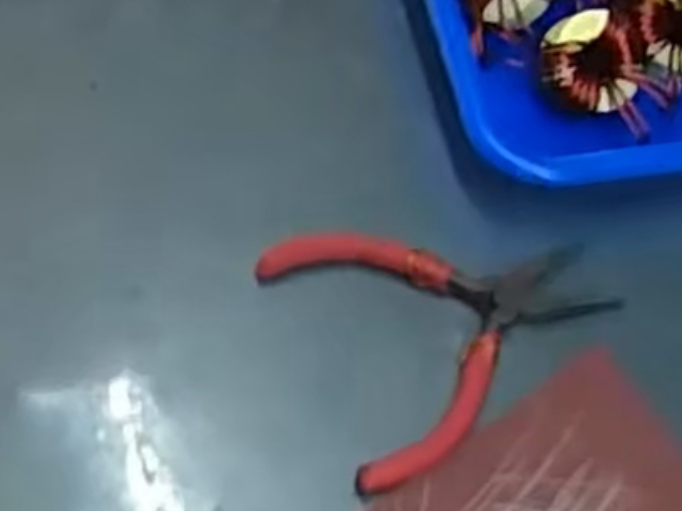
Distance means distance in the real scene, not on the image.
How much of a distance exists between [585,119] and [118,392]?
0.200 metres

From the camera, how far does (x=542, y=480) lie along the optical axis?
410mm

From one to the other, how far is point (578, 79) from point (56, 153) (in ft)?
0.642

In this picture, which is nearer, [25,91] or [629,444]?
[629,444]

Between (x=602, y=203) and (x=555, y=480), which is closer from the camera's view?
(x=555, y=480)

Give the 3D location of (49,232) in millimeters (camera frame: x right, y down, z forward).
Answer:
(-101, -8, 441)

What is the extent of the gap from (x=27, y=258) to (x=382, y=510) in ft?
0.493

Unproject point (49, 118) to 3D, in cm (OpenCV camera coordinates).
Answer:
(-10.7, -5.0, 46.7)

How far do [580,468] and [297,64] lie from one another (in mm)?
191

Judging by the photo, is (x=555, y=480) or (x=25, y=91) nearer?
(x=555, y=480)

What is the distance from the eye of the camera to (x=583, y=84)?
0.476m

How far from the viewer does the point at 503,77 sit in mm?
489

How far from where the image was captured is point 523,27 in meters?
0.491

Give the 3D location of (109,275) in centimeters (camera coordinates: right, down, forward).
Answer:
(-8.0, 0.7, 43.8)

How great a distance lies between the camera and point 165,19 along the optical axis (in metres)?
0.502

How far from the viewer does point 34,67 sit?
1.569 ft

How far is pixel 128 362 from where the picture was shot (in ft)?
1.419

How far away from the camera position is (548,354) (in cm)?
43.8

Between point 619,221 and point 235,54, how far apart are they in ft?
0.530

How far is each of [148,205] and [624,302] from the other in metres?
0.174

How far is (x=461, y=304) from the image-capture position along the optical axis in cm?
43.8
